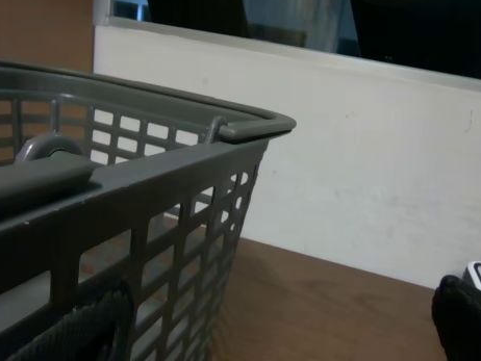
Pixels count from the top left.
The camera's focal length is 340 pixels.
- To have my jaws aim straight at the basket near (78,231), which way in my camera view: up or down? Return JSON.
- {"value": "up"}
